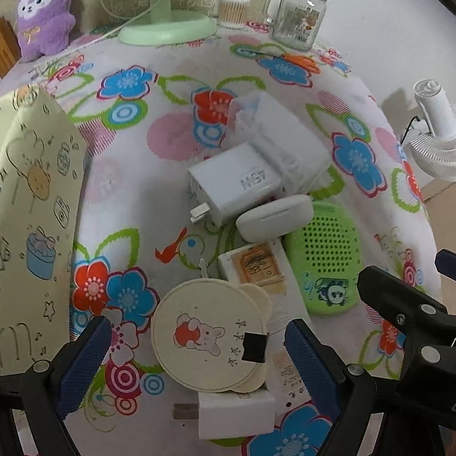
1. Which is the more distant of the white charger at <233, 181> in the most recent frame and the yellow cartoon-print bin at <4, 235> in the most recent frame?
the white charger
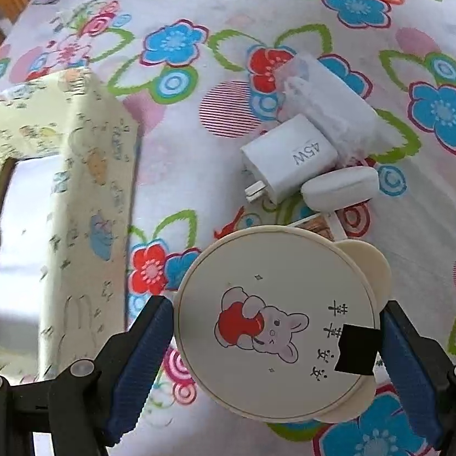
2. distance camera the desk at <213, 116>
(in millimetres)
approx. 282 mm
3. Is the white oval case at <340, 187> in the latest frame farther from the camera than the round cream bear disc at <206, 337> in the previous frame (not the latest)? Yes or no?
yes
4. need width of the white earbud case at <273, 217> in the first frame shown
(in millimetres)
approx. 23 mm
